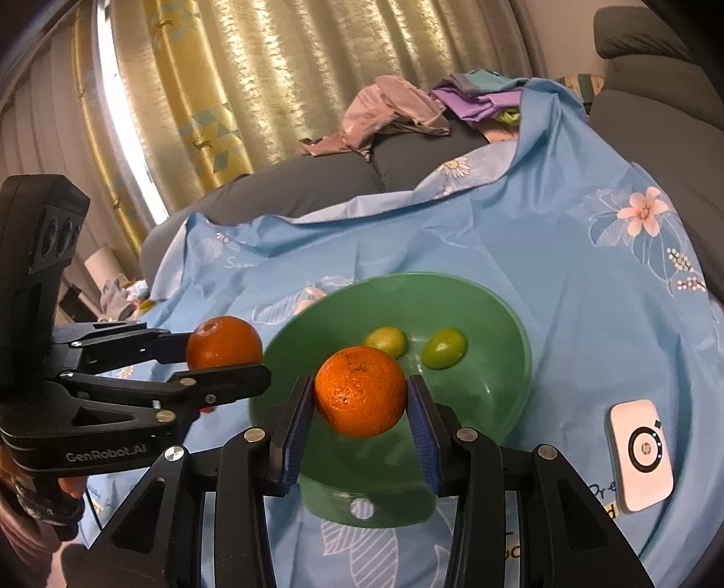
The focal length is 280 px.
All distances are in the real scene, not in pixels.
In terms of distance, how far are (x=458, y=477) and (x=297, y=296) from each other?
341 mm

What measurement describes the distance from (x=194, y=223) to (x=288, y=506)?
0.679 m

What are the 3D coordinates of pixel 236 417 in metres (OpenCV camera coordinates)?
(-0.140, 0.121, 0.278)

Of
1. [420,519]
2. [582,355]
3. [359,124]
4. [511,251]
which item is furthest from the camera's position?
[359,124]

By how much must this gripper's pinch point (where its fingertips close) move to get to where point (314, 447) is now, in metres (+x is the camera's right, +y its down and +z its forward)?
(-0.038, 0.074, 0.075)

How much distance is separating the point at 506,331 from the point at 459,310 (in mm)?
60

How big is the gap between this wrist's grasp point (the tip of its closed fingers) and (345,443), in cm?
12.0

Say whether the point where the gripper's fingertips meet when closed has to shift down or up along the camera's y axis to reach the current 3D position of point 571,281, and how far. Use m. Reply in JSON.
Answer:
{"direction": "up", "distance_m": 0.074}

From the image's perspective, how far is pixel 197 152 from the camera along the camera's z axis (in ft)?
2.777

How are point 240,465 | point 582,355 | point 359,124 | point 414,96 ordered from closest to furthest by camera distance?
point 240,465
point 582,355
point 414,96
point 359,124

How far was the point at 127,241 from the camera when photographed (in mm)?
1000

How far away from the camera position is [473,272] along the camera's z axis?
1.175 ft

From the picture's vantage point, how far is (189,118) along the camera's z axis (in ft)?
2.411

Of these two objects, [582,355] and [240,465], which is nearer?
[240,465]

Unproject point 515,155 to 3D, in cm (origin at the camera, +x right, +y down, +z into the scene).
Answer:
(29.6, -29.6, 41.5)

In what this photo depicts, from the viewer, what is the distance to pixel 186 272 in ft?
2.115

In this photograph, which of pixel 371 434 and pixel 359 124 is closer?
pixel 371 434

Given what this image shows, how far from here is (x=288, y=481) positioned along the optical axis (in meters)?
0.068

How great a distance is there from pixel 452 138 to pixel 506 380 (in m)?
0.569

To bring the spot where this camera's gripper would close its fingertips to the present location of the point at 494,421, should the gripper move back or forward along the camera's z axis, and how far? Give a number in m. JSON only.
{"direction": "forward", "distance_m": 0.048}

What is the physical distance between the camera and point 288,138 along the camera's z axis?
0.890 metres

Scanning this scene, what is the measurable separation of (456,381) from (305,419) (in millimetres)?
175

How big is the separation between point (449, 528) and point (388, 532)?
0.138 ft

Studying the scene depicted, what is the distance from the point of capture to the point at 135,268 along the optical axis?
1.078 metres

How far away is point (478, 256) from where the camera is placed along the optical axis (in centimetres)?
38.4

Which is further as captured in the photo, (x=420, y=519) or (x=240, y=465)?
(x=420, y=519)

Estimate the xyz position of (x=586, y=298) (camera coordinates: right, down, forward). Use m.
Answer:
(0.278, -0.015, 0.261)
